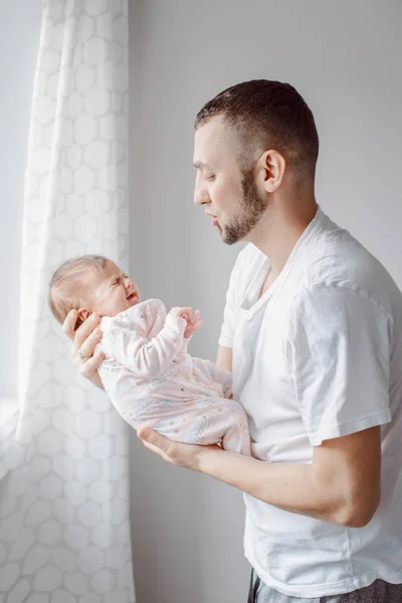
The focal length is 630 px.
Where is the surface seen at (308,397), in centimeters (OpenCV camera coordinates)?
(18, 16, 107)

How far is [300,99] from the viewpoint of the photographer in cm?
125

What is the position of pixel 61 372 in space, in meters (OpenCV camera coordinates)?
(-0.42, 0.21, 1.90)

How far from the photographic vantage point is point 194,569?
232cm

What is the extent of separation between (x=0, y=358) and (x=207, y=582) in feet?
3.67

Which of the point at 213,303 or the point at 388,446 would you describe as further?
the point at 213,303

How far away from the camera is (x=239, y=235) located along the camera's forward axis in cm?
127

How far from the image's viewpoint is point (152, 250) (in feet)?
7.27

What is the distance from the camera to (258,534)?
1309 mm

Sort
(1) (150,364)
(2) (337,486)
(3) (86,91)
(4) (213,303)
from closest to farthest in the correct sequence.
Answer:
(2) (337,486) < (1) (150,364) < (3) (86,91) < (4) (213,303)

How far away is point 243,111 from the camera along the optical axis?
1212 millimetres

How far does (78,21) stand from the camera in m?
1.83

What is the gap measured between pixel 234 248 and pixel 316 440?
1.20m

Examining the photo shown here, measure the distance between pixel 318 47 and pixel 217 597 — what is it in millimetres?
1982

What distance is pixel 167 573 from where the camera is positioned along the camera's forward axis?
2322 millimetres

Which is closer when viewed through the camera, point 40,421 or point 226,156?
point 226,156

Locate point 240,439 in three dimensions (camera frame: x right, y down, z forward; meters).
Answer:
(0.08, 0.28, 1.29)

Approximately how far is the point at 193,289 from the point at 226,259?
157mm

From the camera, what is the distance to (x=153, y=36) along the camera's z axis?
2133 mm

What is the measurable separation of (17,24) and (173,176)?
673 millimetres

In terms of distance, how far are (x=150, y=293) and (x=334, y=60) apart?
101 centimetres

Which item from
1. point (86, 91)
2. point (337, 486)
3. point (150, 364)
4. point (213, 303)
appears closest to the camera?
point (337, 486)
